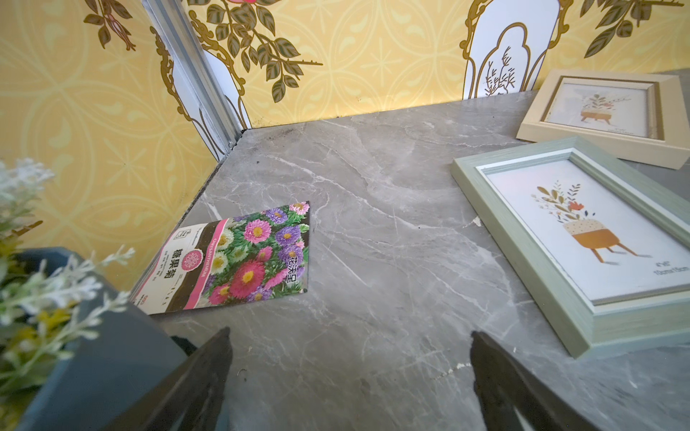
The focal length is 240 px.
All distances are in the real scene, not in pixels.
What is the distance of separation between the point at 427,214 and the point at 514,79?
341 mm

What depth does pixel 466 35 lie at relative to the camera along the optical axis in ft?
1.26

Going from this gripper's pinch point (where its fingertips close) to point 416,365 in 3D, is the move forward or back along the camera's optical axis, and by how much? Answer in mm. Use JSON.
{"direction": "forward", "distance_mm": 67}

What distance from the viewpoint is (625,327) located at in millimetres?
148

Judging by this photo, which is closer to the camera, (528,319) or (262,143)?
(528,319)

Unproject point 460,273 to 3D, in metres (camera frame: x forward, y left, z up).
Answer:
(0.201, -0.096, -0.050)

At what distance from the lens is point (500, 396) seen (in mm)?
80

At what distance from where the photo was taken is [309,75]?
1.406ft

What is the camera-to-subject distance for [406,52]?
39.9cm

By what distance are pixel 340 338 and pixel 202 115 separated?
1.385 ft

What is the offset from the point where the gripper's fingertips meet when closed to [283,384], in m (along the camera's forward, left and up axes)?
(0.072, 0.044, -0.063)

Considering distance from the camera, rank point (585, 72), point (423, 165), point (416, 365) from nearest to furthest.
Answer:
point (416, 365)
point (423, 165)
point (585, 72)

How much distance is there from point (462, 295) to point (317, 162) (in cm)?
24.4

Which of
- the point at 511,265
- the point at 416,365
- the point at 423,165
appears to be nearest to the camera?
the point at 416,365

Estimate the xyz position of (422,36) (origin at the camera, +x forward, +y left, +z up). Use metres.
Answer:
(0.386, -0.124, 0.259)

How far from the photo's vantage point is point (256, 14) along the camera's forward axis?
378mm

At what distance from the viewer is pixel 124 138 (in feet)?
1.05

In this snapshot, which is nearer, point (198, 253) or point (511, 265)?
point (511, 265)

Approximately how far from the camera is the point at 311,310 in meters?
0.20

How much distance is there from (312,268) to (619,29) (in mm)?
568

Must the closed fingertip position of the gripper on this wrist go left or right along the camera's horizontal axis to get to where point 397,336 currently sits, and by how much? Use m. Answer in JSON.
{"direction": "right", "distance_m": 0.038}

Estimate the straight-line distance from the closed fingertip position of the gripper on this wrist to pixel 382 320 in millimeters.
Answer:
99

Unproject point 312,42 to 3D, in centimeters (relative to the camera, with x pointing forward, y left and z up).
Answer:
(39.8, 5.5, 25.9)

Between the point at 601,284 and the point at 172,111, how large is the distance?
21.12 inches

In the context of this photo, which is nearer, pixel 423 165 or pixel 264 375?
pixel 264 375

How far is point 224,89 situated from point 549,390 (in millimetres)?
538

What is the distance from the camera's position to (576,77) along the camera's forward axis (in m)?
0.37
